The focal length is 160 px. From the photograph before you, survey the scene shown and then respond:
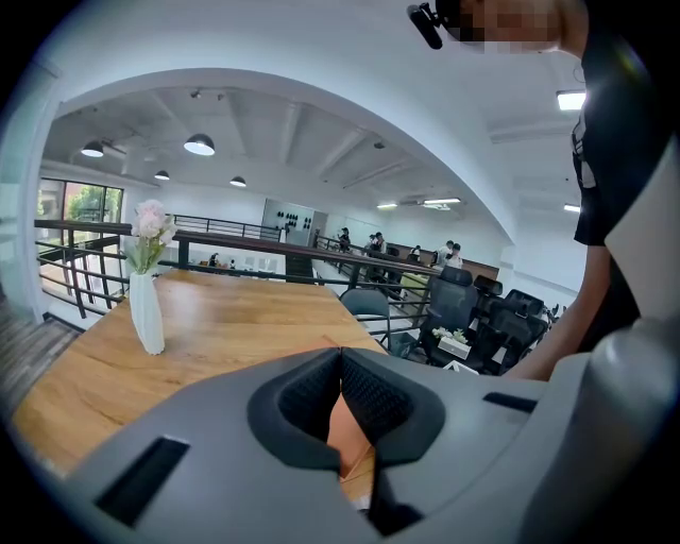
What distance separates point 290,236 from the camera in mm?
6062

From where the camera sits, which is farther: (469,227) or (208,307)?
(469,227)

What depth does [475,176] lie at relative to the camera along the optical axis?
1.759 meters

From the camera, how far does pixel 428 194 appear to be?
5.062 m

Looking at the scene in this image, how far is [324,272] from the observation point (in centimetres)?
537.9

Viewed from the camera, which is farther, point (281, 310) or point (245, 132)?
point (245, 132)

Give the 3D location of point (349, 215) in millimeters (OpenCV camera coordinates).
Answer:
(371, -2280, 6359)

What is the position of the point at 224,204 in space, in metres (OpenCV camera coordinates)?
(-4.371, -2.515, 5.068)

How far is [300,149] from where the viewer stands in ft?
14.927

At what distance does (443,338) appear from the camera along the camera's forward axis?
125.9cm

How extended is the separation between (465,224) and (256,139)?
750.8 centimetres

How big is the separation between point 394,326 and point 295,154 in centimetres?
617.6

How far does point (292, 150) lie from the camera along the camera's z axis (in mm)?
4674

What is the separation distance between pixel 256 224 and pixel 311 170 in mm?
3125

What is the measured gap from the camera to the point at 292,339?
0.527m

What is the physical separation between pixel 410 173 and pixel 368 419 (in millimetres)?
5750

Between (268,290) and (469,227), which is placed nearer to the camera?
(268,290)

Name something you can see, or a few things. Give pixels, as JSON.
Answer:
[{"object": "white vase", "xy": [146, 309]}]
